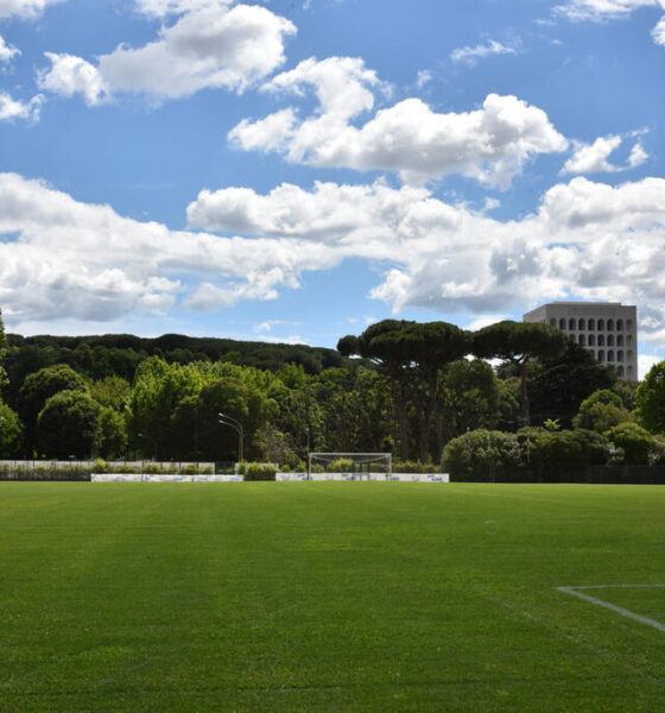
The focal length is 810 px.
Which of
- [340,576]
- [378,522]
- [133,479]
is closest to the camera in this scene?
[340,576]

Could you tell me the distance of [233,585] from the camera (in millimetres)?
9648

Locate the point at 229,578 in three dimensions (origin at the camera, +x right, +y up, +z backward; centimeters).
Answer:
(-130, -280, -1023)

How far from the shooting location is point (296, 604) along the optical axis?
8.45 m

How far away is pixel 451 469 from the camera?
68.4 m

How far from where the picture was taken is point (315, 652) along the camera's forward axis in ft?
21.2

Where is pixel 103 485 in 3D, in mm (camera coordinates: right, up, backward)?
(-14015, -7899, -49625)

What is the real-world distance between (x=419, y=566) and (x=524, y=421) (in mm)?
67879

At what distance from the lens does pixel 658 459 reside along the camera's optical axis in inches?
2739

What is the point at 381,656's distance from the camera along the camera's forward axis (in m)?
6.36

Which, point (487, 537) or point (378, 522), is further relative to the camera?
point (378, 522)

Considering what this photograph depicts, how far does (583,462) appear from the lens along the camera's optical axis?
67188 mm

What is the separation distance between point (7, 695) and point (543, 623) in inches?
185

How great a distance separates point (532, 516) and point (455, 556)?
9.44 m

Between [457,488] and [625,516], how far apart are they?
22385 millimetres

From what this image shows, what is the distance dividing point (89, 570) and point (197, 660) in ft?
16.9

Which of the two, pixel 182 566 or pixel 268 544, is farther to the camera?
pixel 268 544

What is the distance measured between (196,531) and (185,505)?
31.6 feet

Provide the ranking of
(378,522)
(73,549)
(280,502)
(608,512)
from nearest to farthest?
(73,549), (378,522), (608,512), (280,502)

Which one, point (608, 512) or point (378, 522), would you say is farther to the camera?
point (608, 512)

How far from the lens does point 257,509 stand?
79.1 feet

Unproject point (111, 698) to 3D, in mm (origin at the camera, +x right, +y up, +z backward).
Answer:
(-1460, -2251, -5336)

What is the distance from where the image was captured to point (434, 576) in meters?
10.4
